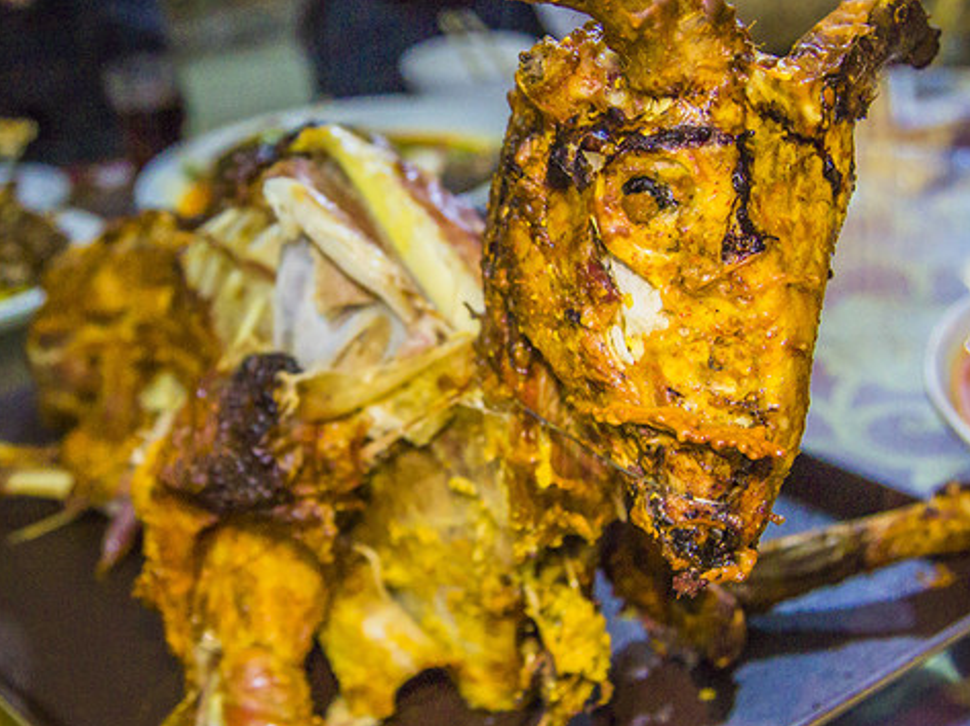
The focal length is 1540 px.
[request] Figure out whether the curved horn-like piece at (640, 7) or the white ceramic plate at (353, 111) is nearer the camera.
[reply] the curved horn-like piece
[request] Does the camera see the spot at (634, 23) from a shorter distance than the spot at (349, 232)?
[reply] yes
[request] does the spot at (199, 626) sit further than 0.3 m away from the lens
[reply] yes
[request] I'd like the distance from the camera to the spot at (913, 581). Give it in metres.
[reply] approx. 0.675 m
